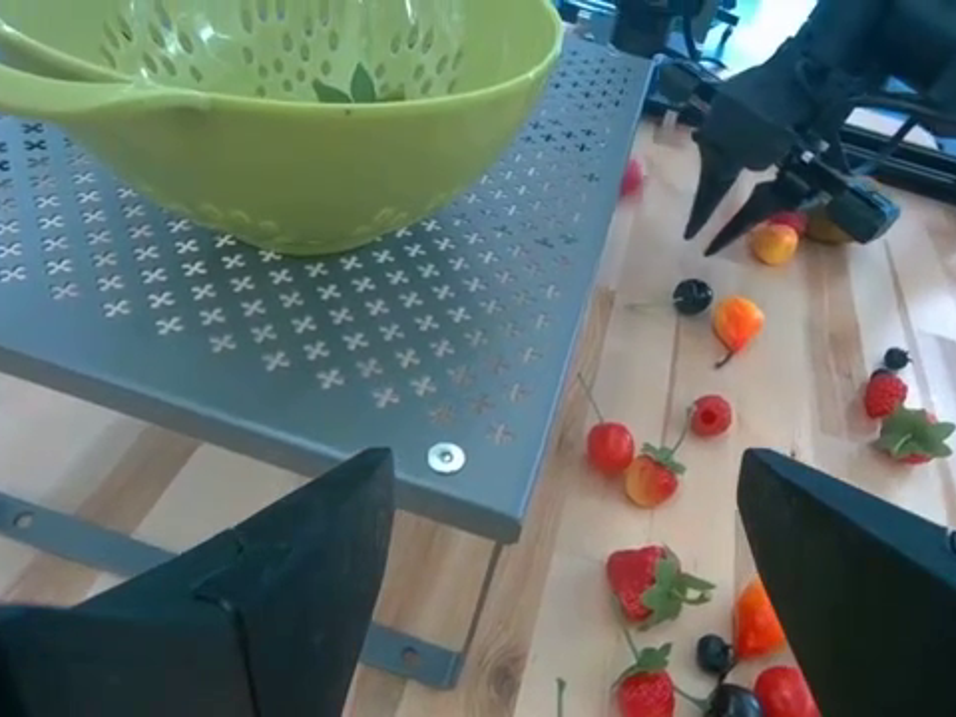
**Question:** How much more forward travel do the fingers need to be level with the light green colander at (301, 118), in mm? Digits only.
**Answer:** 37

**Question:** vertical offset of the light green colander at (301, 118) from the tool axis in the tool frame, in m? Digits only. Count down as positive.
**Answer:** -0.058

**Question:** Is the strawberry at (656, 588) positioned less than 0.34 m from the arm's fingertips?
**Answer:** Yes

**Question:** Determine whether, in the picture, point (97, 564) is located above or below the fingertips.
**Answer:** Below

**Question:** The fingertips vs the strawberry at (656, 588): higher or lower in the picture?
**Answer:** Higher

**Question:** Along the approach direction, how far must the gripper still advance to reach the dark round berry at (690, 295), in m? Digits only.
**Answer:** 0.328

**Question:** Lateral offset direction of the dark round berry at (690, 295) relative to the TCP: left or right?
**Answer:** right

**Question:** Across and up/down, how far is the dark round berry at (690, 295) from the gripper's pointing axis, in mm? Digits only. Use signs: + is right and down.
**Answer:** 103, 49

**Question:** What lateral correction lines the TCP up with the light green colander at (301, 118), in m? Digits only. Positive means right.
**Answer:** -0.053

